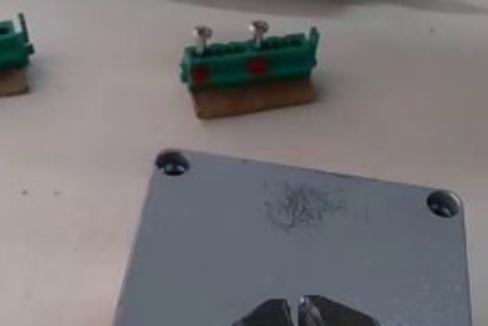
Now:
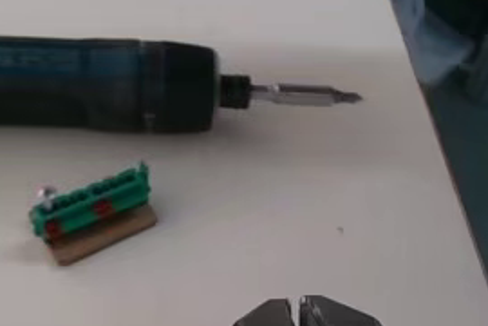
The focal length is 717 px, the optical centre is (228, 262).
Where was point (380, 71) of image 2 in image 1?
out of view
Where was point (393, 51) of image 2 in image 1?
out of view
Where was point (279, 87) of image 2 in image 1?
out of view
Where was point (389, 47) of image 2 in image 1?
out of view
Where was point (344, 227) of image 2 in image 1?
out of view
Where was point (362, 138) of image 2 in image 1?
out of view
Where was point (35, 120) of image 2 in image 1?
out of view
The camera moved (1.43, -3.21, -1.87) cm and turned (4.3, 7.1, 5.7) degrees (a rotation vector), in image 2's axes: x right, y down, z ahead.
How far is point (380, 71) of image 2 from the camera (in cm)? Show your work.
In image 1: out of view, so can't triangulate
Estimated depth ≈ 37.4 cm
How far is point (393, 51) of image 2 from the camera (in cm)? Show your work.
In image 1: out of view, so can't triangulate
Estimated depth ≈ 38.9 cm
